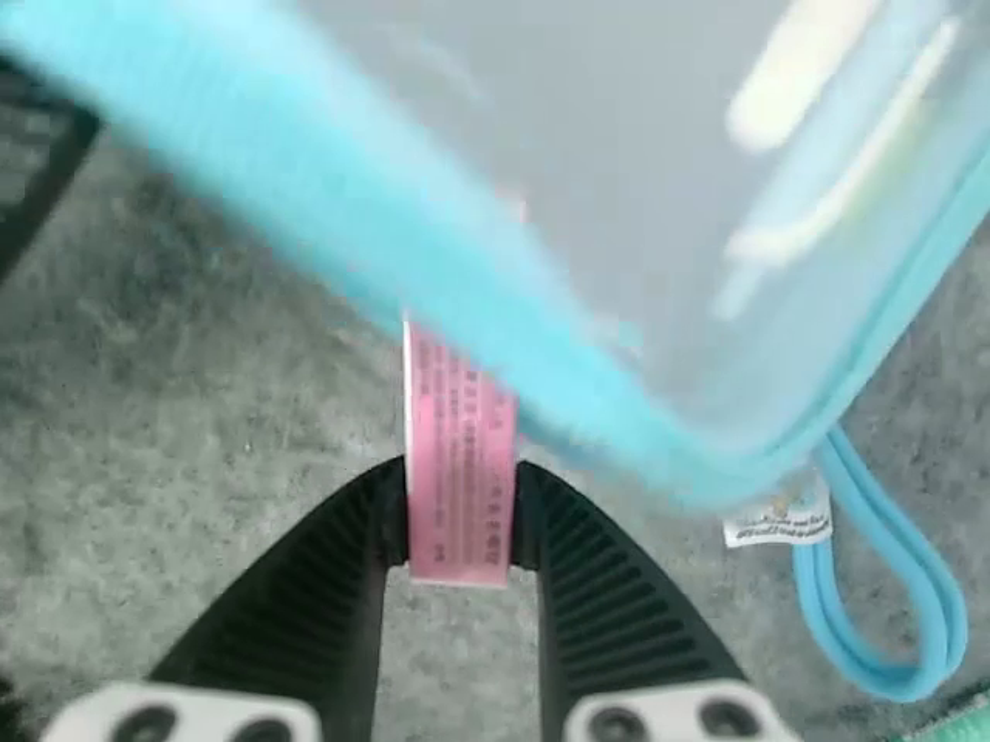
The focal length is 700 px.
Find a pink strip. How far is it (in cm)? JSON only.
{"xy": [460, 449], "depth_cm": 11.7}
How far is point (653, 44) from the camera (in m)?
0.154
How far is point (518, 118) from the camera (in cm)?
15.9
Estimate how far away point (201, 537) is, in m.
0.199
